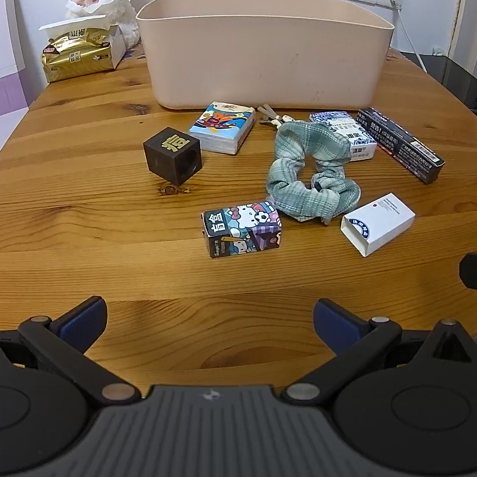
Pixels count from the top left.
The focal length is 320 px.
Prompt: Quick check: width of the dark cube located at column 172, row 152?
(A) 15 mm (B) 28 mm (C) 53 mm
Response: (C) 53 mm

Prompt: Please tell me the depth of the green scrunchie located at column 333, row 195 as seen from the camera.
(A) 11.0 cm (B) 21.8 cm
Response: (B) 21.8 cm

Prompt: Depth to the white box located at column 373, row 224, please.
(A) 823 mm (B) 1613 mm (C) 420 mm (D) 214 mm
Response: (D) 214 mm

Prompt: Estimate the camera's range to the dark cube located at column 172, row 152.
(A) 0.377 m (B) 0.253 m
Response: (B) 0.253 m

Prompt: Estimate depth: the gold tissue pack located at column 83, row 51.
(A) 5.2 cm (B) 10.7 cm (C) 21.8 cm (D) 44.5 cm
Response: (D) 44.5 cm

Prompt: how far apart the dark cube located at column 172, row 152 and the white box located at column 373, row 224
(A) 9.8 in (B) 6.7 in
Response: (B) 6.7 in

